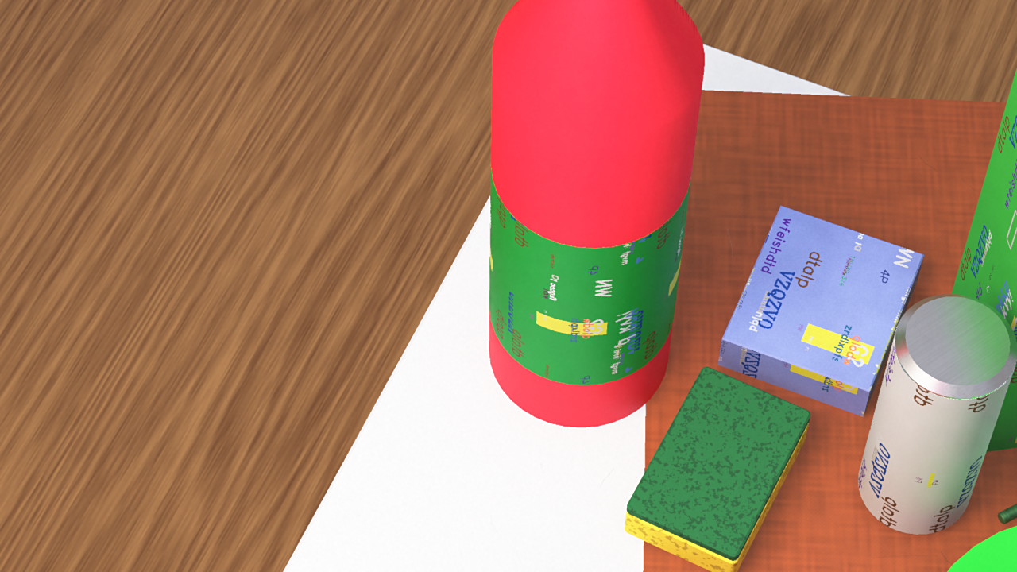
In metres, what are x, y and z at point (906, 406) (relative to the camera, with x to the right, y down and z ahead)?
(0.173, 0.052, 1.124)

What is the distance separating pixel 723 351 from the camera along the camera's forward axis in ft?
4.094

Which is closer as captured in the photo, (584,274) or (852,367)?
(584,274)

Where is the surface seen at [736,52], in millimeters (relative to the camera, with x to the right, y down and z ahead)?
(207, -212, 2349)

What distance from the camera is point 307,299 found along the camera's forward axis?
2.199m

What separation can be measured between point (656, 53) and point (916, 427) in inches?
8.55

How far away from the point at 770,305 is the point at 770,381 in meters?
0.037

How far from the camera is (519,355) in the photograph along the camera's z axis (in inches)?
47.52

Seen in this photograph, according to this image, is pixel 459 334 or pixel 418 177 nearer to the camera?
pixel 459 334

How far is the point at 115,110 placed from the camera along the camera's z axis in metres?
2.305

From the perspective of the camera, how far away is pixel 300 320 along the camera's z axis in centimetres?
218.7

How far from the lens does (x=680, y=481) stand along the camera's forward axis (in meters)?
1.196

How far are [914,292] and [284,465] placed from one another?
3.028ft

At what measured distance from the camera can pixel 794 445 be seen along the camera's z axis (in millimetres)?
1208

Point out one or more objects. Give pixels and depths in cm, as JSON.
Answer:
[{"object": "sponge", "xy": [717, 472], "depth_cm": 119.9}]

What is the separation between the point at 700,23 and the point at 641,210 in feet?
4.248

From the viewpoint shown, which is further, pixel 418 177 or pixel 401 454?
pixel 418 177

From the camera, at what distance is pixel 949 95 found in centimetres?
232.6
